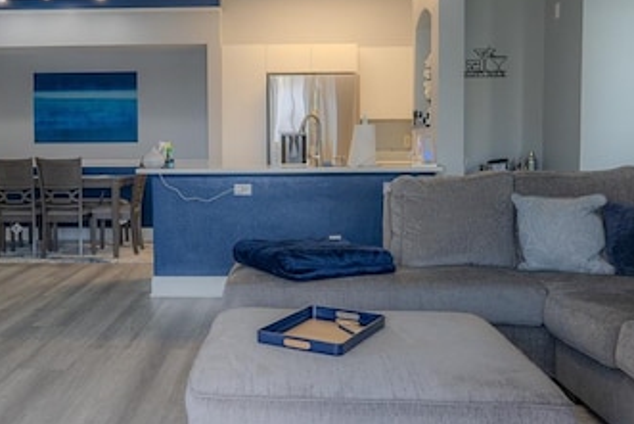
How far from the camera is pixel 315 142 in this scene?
6824mm

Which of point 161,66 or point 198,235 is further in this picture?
point 161,66

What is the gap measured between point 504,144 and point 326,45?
232 cm

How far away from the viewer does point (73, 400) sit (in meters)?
2.68

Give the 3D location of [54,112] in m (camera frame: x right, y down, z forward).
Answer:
(-3.30, -1.25, 7.58)

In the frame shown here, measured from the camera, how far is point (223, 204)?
4526 millimetres

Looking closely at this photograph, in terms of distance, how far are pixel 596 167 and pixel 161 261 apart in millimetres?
3234

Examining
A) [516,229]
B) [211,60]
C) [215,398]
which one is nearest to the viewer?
[215,398]

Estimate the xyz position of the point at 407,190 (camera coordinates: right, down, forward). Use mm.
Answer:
(469, -119, 3443)

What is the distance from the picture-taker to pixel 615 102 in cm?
476

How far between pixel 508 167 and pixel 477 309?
3045mm

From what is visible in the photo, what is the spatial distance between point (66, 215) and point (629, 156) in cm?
485

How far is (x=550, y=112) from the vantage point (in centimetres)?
537

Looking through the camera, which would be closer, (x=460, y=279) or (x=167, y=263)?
(x=460, y=279)

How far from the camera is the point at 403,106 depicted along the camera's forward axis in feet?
23.4

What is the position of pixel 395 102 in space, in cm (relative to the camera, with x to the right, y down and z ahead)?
(85, -123, 712)

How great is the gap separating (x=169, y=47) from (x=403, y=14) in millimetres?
2666

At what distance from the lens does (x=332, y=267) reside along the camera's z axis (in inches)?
116

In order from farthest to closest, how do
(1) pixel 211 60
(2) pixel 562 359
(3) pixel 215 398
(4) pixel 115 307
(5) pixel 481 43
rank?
(1) pixel 211 60, (5) pixel 481 43, (4) pixel 115 307, (2) pixel 562 359, (3) pixel 215 398

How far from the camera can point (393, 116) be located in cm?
713

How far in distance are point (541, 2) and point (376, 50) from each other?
1972mm

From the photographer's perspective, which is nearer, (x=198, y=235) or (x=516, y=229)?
(x=516, y=229)

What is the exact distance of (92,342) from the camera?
347 cm
